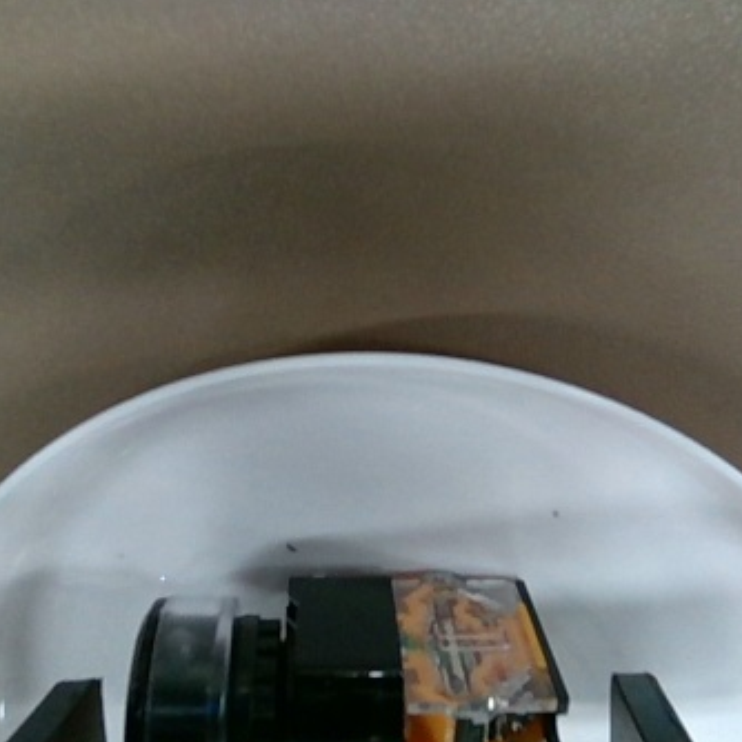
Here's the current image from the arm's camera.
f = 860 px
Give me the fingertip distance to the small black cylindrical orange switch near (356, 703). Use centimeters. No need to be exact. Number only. 4
